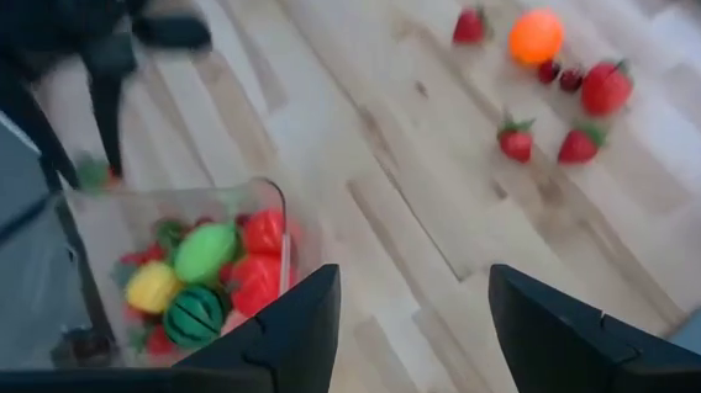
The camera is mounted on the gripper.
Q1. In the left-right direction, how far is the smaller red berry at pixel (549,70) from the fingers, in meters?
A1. right: 0.153 m

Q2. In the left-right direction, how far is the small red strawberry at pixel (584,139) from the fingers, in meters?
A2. right: 0.173 m

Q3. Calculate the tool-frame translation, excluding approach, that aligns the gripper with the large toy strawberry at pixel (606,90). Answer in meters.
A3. right: 0.191 m, then up: 0.031 m

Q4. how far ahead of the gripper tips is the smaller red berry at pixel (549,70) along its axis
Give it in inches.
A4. 13.1 in

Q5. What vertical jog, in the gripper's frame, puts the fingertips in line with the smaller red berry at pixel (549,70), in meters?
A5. up: 0.047 m

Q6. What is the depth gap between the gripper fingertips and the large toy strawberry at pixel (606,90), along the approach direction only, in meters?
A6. 0.288 m

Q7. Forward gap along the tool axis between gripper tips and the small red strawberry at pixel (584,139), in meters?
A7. 0.276 m

